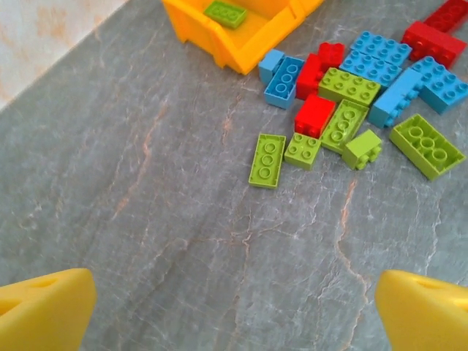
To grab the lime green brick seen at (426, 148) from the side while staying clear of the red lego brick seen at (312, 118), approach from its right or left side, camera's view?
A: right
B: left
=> A
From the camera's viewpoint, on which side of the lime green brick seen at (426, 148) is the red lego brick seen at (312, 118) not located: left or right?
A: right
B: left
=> A
